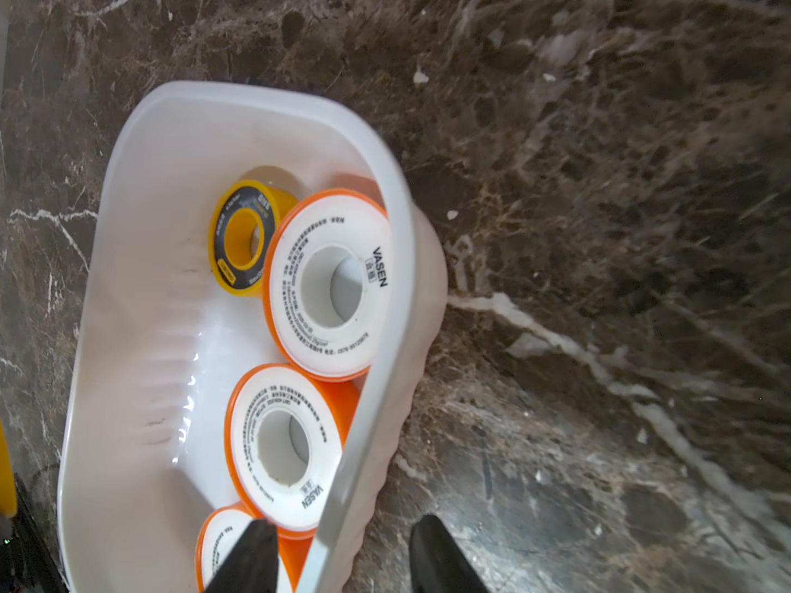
Taking leftward in the camera view as positive, is the sideways position of the black-ringed yellow spool minus that of the gripper negative or positive?
a) negative
b) positive
Answer: b)
Pulling the black-ringed yellow spool toward the side edge of the photo it's closest to: left or right?
a) right
b) left
Answer: b)
